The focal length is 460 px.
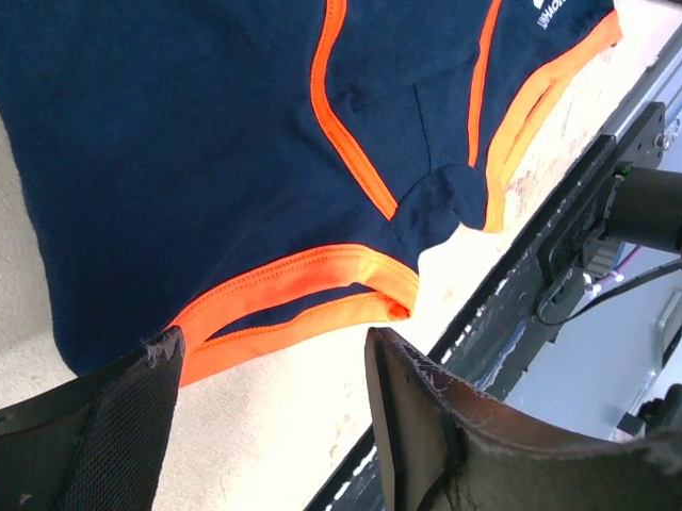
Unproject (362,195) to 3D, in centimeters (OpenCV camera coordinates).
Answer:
(1.0, -2.8, 21.2)

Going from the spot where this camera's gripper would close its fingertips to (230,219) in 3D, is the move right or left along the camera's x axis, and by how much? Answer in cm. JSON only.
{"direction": "left", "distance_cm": 2.4}

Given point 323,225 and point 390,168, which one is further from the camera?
point 390,168

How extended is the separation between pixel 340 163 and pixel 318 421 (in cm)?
14.4

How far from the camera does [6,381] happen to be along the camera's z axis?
14.0cm

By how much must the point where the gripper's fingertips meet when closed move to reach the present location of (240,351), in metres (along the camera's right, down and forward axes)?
(-0.026, 0.016, 0.051)

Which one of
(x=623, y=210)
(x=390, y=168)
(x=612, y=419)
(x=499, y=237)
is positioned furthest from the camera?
(x=612, y=419)

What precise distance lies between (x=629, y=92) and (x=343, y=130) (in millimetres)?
331

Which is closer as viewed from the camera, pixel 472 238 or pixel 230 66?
pixel 230 66

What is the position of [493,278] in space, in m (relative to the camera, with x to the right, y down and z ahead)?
(0.115, 0.017, 0.354)

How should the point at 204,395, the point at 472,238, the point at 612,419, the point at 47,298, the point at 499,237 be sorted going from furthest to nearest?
the point at 612,419
the point at 499,237
the point at 472,238
the point at 204,395
the point at 47,298

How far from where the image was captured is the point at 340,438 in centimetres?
27.3

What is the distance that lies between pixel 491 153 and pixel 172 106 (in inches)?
7.93

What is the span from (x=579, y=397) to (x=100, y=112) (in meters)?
0.583

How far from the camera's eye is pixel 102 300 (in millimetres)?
147

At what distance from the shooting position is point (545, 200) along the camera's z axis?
36.7cm

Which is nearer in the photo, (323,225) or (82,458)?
(82,458)

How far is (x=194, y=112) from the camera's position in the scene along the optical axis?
5.84 inches

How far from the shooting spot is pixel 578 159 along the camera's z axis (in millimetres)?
382

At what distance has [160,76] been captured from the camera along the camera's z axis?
0.137 m

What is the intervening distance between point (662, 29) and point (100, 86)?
464 mm

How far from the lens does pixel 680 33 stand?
0.435 metres

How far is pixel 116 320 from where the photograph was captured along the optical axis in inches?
6.00

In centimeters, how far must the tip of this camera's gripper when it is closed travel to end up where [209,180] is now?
6.3

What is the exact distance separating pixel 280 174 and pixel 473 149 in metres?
0.131

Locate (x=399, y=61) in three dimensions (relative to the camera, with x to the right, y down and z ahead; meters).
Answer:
(0.025, -0.085, 0.204)

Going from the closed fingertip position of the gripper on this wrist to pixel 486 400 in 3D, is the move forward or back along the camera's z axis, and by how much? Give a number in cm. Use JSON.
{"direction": "back", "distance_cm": 5.4}
